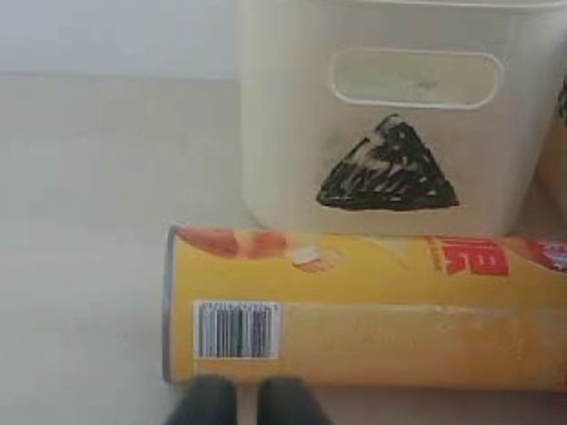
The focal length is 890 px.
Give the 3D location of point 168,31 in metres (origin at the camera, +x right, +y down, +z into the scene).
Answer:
(-0.084, -0.132, 0.657)

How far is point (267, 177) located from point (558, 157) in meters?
0.178

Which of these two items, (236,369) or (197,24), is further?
(197,24)

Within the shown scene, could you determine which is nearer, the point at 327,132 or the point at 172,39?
the point at 327,132

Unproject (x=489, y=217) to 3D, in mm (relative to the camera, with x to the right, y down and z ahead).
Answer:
(110, 3, 484)

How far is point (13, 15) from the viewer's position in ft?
2.111

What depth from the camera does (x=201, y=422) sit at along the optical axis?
0.327ft

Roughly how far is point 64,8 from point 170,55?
0.082 metres

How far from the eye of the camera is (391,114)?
43.5 centimetres

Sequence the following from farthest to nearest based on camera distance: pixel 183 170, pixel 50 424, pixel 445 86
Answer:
pixel 445 86 > pixel 183 170 > pixel 50 424

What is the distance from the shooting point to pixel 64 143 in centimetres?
57.3

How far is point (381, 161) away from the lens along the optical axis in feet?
1.478

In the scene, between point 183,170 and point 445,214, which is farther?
point 183,170

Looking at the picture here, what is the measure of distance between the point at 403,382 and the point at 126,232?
0.204 meters

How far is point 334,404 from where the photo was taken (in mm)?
380

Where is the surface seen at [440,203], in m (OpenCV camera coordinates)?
(0.082, -0.005, 0.470)

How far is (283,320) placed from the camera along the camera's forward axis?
0.335m

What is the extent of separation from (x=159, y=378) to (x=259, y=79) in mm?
155

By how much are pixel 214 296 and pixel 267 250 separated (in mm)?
27

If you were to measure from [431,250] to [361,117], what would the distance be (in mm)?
108

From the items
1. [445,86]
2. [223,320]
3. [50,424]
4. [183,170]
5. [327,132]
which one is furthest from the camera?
[445,86]

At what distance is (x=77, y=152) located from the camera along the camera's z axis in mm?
565

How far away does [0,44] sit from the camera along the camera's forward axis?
2.148ft
